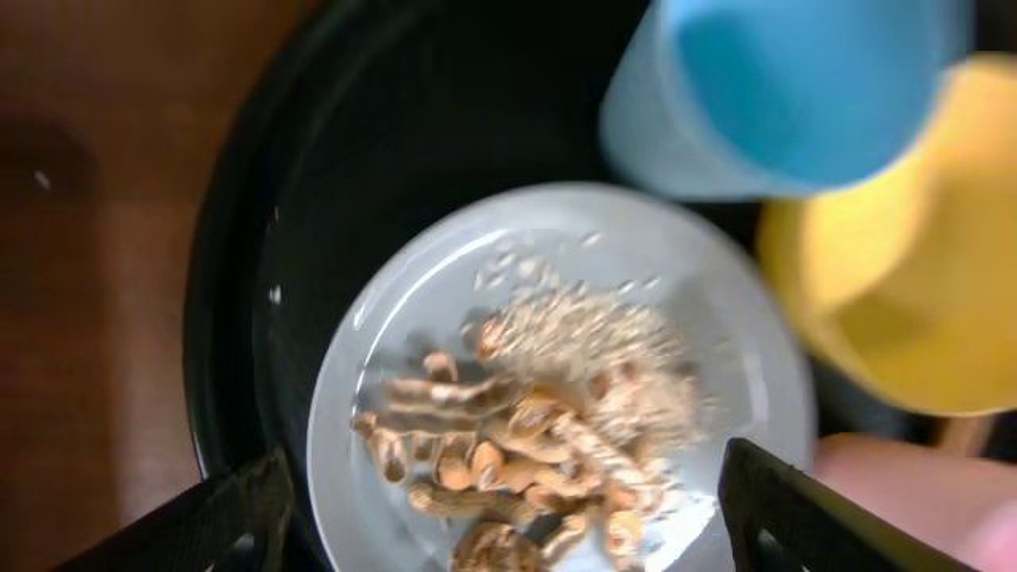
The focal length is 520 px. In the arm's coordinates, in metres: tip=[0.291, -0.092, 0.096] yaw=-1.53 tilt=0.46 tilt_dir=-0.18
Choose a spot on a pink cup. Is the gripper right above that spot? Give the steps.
Pink cup: pixel (931, 493)
Going straight down, the gripper lands at: (478, 375)
Offset right in the image ≈ 0.134 m
Offset up in the image ≈ -0.028 m
Image right, in the arm's axes = (cos(yaw), sin(yaw)) = (cos(-1.53), sin(-1.53)) = (0.041, -0.999)
Image up, in the arm's axes = (-sin(yaw), cos(yaw)) = (0.999, 0.041)
Move = offset right × image right + offset up × image up = 0.134 × (0.041, -0.999) + (-0.028) × (0.999, 0.041) = (-0.022, -0.135) m
Goal = tip + move = (0.291, -0.092) + (-0.022, -0.135) = (0.269, -0.227) m
Distance to move = √((-0.022)² + (-0.135)²) = 0.137 m
Lined up (within 0.02 m)? 0.137 ≥ 0.02, so no
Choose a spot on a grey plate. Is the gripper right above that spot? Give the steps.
Grey plate: pixel (747, 366)
Going straight down, the gripper lands at: (478, 375)
Offset right in the image ≈ 0.109 m
Offset up in the image ≈ 0.001 m
Image right, in the arm's axes = (cos(yaw), sin(yaw)) = (cos(-1.53), sin(-1.53)) = (0.041, -0.999)
Image up, in the arm's axes = (-sin(yaw), cos(yaw)) = (0.999, 0.041)
Move = offset right × image right + offset up × image up = 0.109 × (0.041, -0.999) + 0.001 × (0.999, 0.041) = (0.005, -0.109) m
Goal = tip + move = (0.291, -0.092) + (0.005, -0.109) = (0.296, -0.201) m
Distance to move = √(0.005² + (-0.109)²) = 0.109 m
Lined up (within 0.02 m)? 0.109 ≥ 0.02, so no
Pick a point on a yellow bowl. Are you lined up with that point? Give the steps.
Yellow bowl: pixel (906, 286)
Going straight down, the gripper lands at: (478, 375)
Offset right in the image ≈ 0.183 m
Offset up in the image ≈ 0.034 m
Image right, in the arm's axes = (cos(yaw), sin(yaw)) = (cos(-1.53), sin(-1.53)) = (0.041, -0.999)
Image up, in the arm's axes = (-sin(yaw), cos(yaw)) = (0.999, 0.041)
Move = offset right × image right + offset up × image up = 0.183 × (0.041, -0.999) + 0.034 × (0.999, 0.041) = (0.041, -0.181) m
Goal = tip + move = (0.291, -0.092) + (0.041, -0.181) = (0.332, -0.273) m
Distance to move = √(0.041² + (-0.181)²) = 0.186 m
Lined up (within 0.02 m)? 0.186 ≥ 0.02, so no
